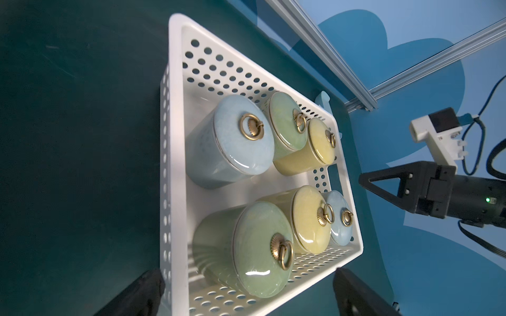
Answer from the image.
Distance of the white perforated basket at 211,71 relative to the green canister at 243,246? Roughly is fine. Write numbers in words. Nineteen centimetres
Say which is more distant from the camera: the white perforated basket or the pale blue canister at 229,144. The white perforated basket
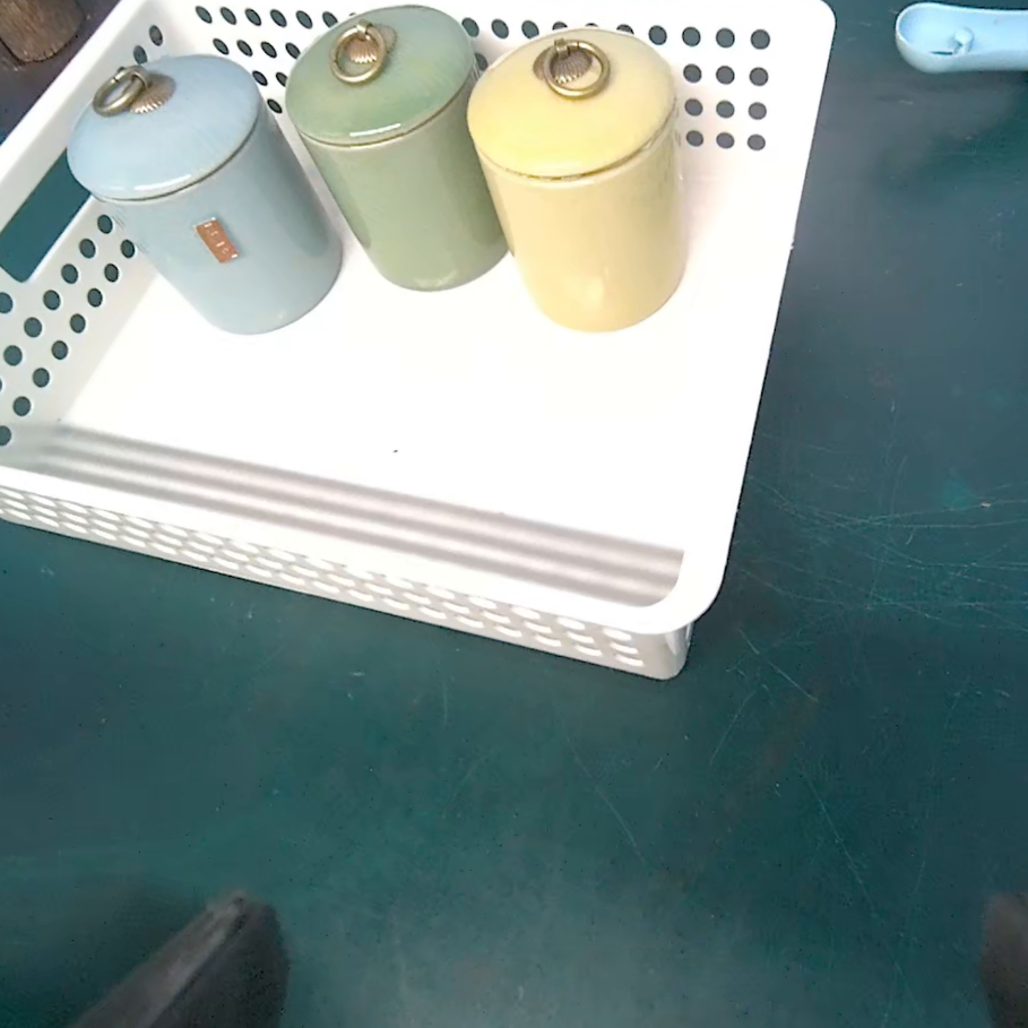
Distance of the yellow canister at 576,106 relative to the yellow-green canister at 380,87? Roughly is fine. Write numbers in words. Nine centimetres
